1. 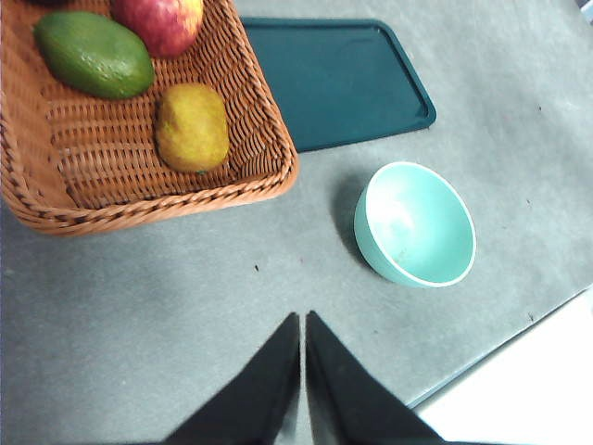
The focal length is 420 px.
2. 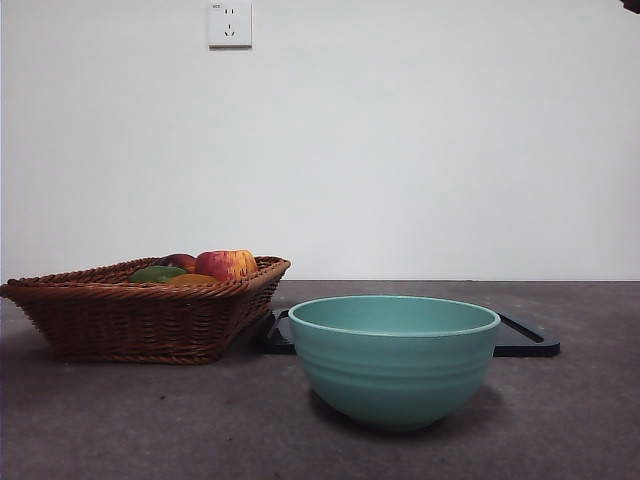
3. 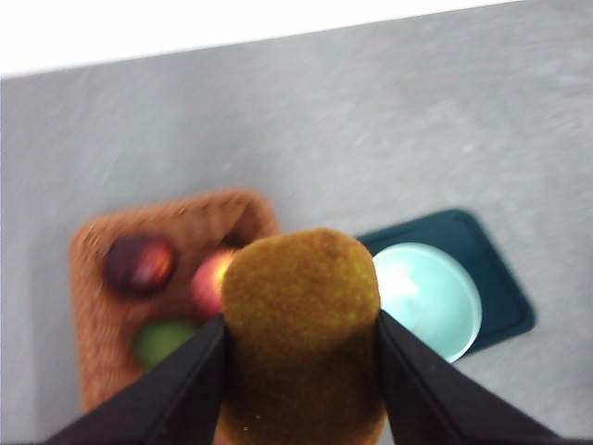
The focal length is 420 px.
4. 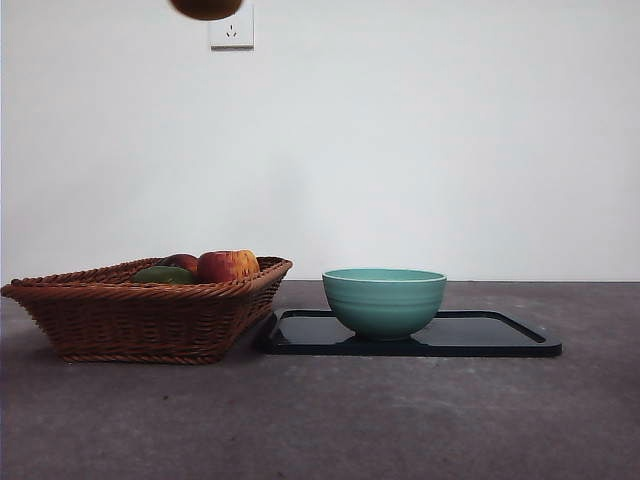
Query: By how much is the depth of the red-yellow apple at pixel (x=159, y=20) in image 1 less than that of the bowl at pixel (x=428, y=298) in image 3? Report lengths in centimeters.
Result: 13.4 cm
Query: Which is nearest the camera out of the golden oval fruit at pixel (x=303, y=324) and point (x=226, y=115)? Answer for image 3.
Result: The golden oval fruit at pixel (x=303, y=324)
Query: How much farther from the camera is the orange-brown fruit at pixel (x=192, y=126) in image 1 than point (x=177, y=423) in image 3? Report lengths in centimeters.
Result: 23.1 cm
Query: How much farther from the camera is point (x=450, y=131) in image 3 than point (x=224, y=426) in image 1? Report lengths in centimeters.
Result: 52.7 cm
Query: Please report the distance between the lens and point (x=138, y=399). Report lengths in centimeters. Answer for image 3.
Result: 7.9 cm
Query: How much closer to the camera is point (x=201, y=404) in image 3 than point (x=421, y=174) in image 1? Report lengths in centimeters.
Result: 31.5 cm
